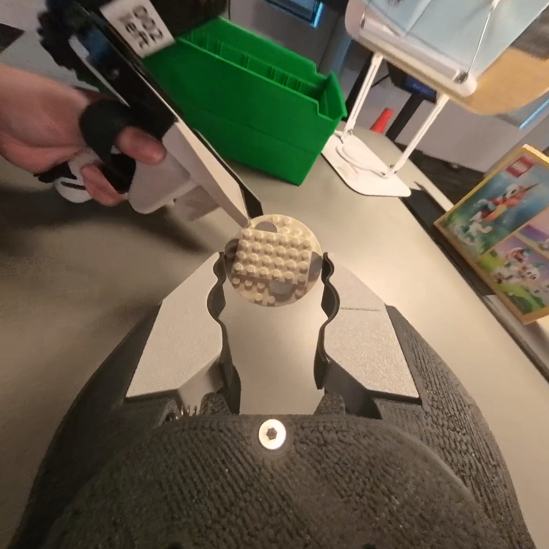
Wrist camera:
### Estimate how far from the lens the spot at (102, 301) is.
157 mm.

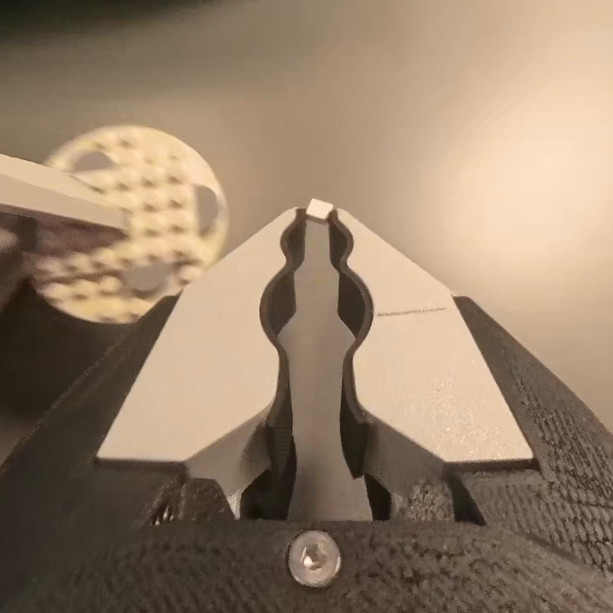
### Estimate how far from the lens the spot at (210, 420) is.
73 mm.

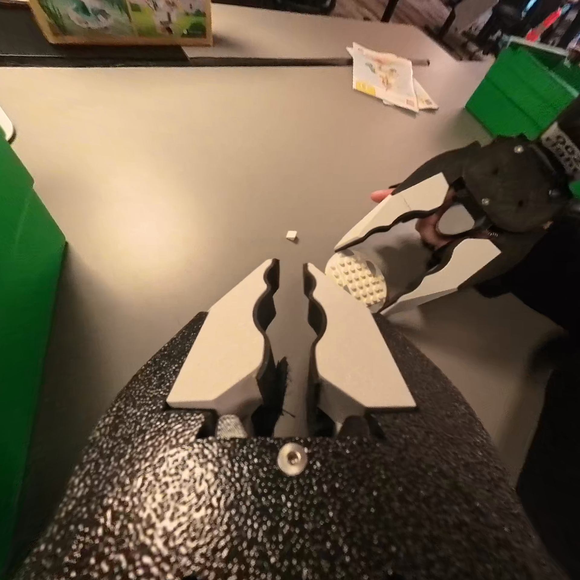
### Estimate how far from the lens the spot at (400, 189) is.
202 mm.

